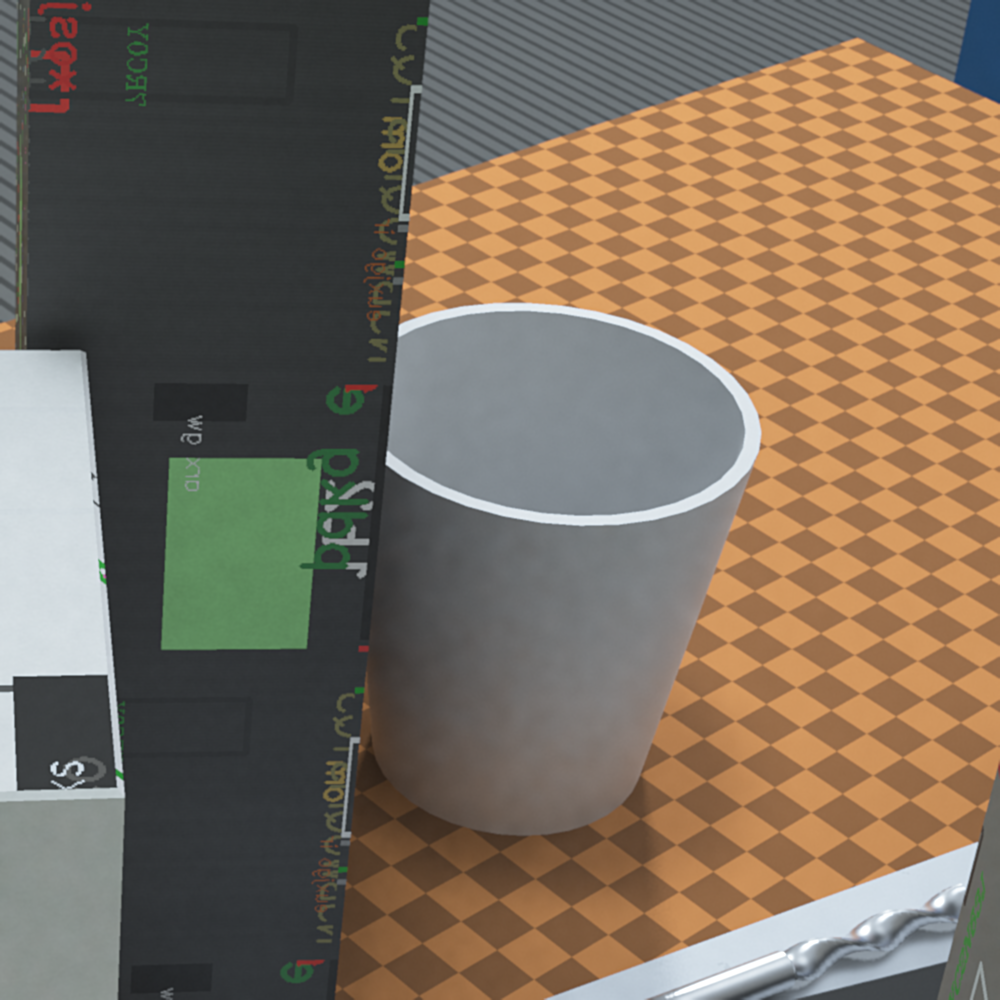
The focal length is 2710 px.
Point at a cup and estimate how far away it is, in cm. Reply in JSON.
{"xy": [535, 606], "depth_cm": 50.5}
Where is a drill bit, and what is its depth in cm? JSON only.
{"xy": [819, 953], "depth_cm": 51.7}
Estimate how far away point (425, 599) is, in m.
0.514
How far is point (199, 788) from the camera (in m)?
0.443
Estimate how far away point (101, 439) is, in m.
0.403
